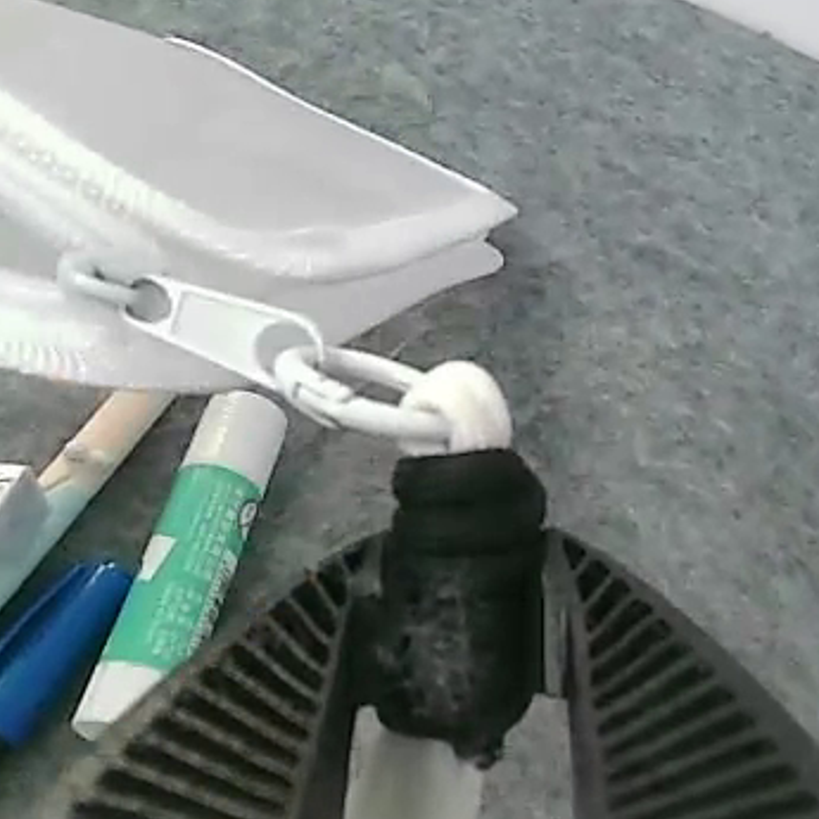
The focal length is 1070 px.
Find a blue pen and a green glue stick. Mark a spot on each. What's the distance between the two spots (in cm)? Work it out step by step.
Blue pen: at (46, 649), depth ≈ 23.0 cm
Green glue stick: at (210, 513), depth ≈ 24.3 cm
Offset in the image plane ≈ 4.1 cm
Depth offset = 24.3 - 23.0 = 1.3 cm
Distance = √(offset in the image plane² + depth offset²) = √(4.1² + 1.3²) = 4.3 cm
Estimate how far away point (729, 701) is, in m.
0.095
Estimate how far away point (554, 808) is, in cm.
23.3
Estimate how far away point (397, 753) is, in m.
0.121
